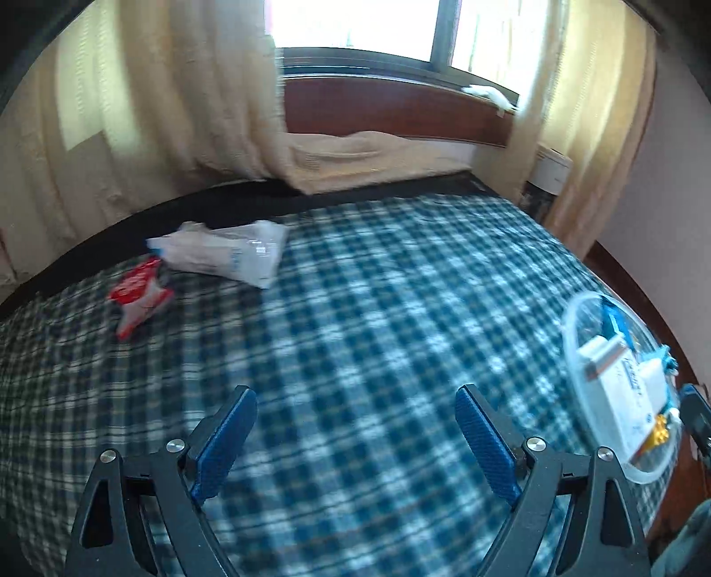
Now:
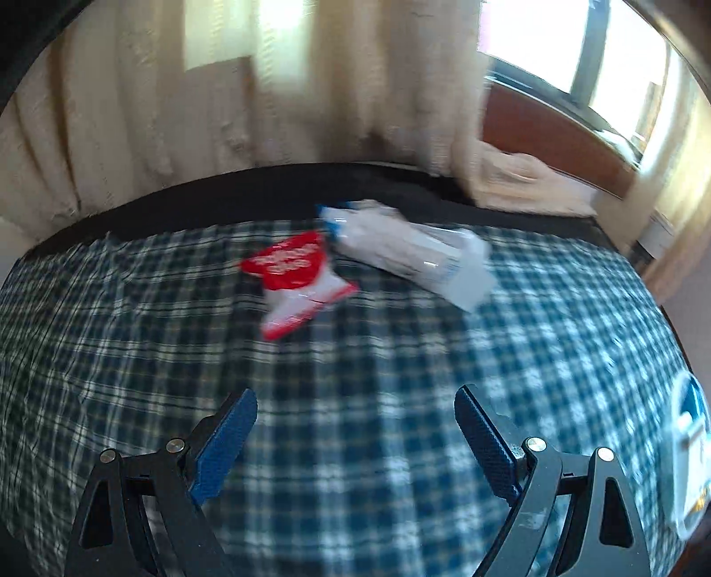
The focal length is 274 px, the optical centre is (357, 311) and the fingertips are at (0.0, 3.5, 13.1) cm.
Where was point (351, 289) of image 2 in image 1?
[168, 293]
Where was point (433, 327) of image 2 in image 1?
[233, 307]
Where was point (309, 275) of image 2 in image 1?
[142, 290]
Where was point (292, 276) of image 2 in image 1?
[133, 293]
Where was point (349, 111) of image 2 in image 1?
[173, 154]
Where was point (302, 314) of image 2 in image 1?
[139, 318]
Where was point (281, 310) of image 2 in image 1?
[126, 319]
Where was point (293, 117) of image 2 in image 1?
[141, 171]
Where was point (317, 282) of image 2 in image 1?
[145, 294]
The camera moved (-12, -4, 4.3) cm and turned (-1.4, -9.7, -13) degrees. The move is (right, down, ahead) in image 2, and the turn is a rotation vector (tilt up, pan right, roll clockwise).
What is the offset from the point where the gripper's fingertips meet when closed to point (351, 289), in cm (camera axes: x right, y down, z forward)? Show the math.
Match in image 1: (168, 293)
Lens distortion: too large to triangulate
Depth by eye ~ 18.4 cm
Right of the camera = (x - centre x) * depth / focal length = (351 - 357) * 18.4 / 274 = -0.4 cm
Down from the camera = (y - centre y) * depth / focal length = (289 - 311) * 18.4 / 274 = -1.5 cm
From the fingertips = (right, down, depth) - fingertips = (-0.4, -1.5, 18.4) - (0.0, 3.5, 13.1) = (-0.4, -5.0, 5.3) cm
Between the fingers? no
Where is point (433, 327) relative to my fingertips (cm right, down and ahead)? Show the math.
Match in image 1: (233, 307)
Lens distortion: too large to triangulate
Depth by eye ~ 19.2 cm
Right of the camera ~ 5.5 cm
Down from the camera ~ 1.1 cm
From the fingertips = (right, down, depth) - fingertips = (5.5, 1.1, 19.2) - (0.0, 3.5, 13.1) = (5.5, -2.4, 6.1) cm
Between the fingers? no
